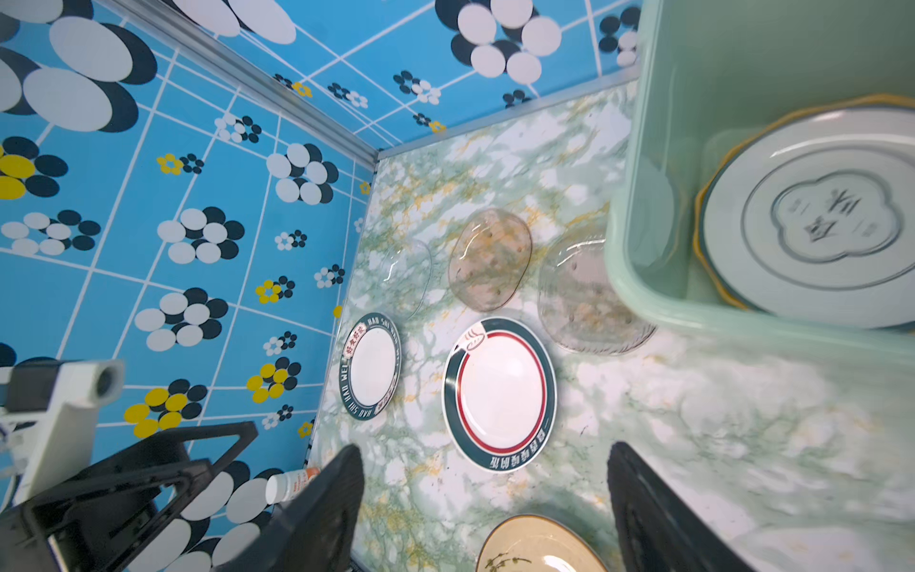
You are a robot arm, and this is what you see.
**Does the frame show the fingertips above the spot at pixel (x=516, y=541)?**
Yes.

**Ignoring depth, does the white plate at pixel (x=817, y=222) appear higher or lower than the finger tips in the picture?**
Higher.

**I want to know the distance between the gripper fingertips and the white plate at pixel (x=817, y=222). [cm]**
Roughly 34 cm.

